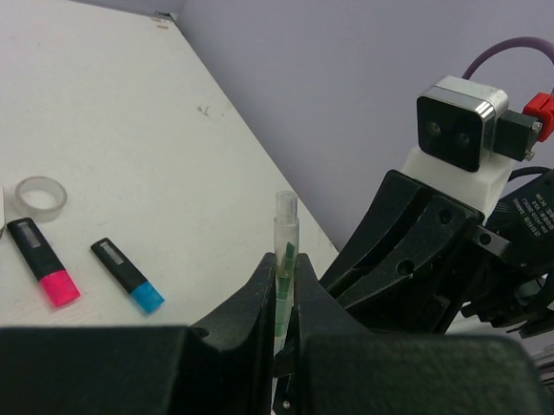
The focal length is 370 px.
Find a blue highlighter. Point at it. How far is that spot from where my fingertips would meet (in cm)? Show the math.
Where the fingertips would meet: pixel (283, 282), depth ≈ 14.8 cm
Blue highlighter: pixel (128, 273), depth ≈ 43.5 cm
Forward = object depth - fingertip depth = 43.5 - 14.8 = 28.7 cm
Right of the fingertips ≈ -19.9 cm
Down from the fingertips ≈ 3.8 cm
Straight-line distance = √(forward² + right² + down²) = √(28.7² + (-19.9)² + 3.8²) = 35.1 cm
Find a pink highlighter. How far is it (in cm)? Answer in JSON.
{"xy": [41, 261], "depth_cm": 38.0}
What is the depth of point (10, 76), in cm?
48.9
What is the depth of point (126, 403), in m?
0.035
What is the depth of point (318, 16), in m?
0.708
